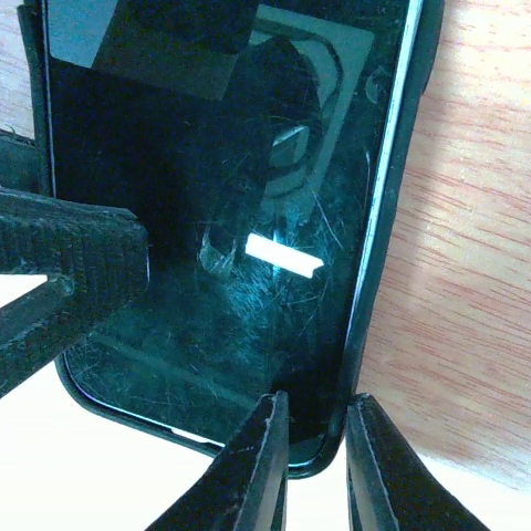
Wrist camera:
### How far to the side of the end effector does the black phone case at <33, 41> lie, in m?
For the black phone case at <33, 41>: 0.056 metres to the left.

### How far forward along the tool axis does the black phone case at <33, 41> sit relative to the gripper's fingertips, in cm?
Roughly 2.3 centimetres ahead of the tips.

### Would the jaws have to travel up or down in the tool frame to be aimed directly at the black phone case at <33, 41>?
In the gripper's frame, pointing straight at the black phone case at <33, 41> requires the gripper to move up.

